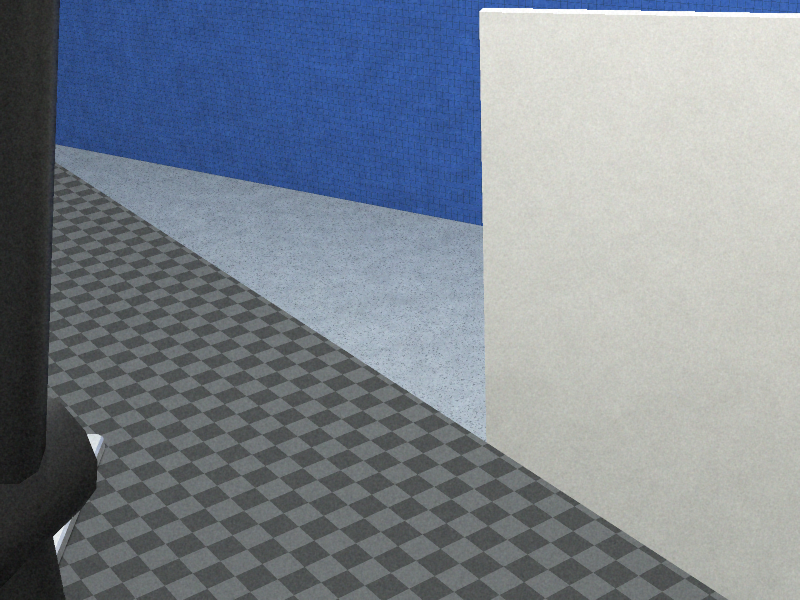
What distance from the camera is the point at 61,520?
0.619 m

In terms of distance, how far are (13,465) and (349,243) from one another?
2981 mm

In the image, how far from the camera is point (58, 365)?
1138 mm

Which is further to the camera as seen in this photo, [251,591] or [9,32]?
[251,591]

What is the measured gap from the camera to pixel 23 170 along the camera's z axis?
50.4 centimetres

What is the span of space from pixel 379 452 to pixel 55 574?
38.2cm

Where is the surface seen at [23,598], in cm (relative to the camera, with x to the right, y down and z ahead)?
(-18.7, 14.8, 61.2)

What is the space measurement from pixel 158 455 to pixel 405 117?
8.935ft

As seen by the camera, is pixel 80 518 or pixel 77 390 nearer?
pixel 80 518

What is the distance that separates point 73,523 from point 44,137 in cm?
46.7

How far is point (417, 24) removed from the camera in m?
3.477

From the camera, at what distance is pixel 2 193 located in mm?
503

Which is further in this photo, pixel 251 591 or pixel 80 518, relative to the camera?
pixel 80 518

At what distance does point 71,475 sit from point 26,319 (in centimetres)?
10.9

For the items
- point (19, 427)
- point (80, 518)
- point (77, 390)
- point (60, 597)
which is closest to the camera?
point (19, 427)

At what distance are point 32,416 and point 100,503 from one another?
1.230ft

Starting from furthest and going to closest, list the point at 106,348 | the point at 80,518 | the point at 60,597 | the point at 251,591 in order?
the point at 106,348
the point at 80,518
the point at 251,591
the point at 60,597

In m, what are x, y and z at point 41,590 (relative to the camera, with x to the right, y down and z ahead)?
(-0.180, 0.146, 0.621)

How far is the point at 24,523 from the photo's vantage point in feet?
1.920

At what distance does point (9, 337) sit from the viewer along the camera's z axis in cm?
54.0

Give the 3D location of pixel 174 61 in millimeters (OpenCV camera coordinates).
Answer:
(-738, -781, 4038)

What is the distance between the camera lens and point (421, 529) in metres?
0.885

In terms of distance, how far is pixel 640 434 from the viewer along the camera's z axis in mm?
1339
